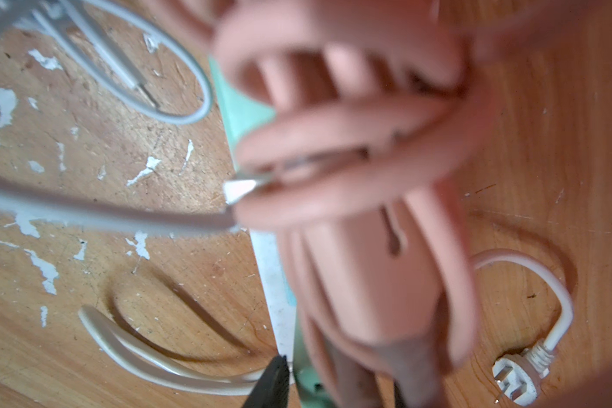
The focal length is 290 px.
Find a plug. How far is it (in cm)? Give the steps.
Pixel: (521, 370)
Edge pixels: (500, 388), (553, 360)
Span in the image = sqrt((553 - 500)**2 + (388 - 360)**2) = 60 px
Real span ~ 4.3 cm
Distance = focal length * real span / span in the image = 290 * 4.3 / 60 = 20.8 cm
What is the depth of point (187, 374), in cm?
21.2
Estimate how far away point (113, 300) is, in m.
0.182
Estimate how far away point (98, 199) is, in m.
0.151
